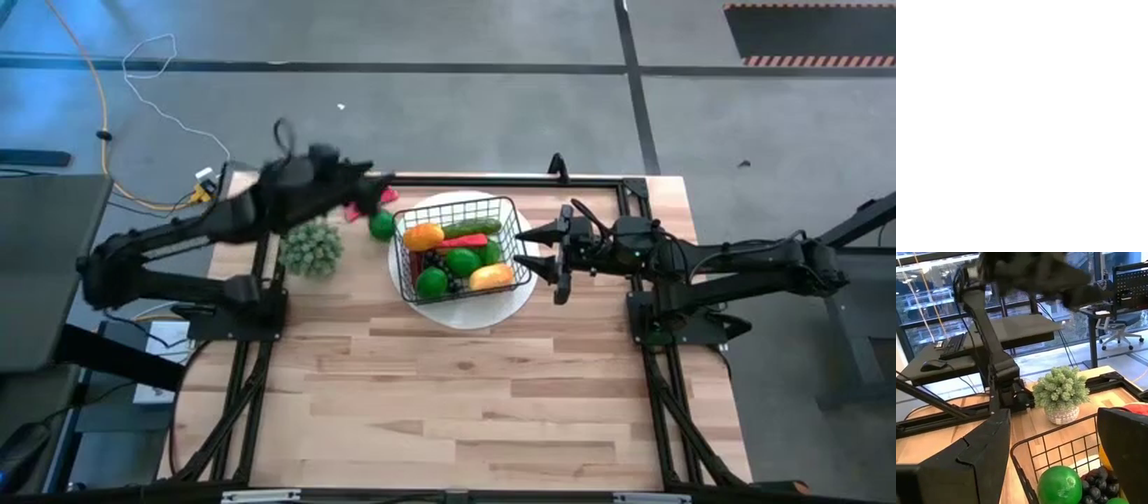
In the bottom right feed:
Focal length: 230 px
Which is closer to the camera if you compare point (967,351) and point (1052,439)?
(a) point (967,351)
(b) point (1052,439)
b

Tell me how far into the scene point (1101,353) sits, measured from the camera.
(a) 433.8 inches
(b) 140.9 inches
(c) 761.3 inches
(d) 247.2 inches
b

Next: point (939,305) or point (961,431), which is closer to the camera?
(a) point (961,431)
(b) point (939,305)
a

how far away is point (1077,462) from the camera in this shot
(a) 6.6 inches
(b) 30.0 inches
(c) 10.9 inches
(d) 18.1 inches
d

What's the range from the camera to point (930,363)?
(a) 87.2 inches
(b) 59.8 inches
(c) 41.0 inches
c

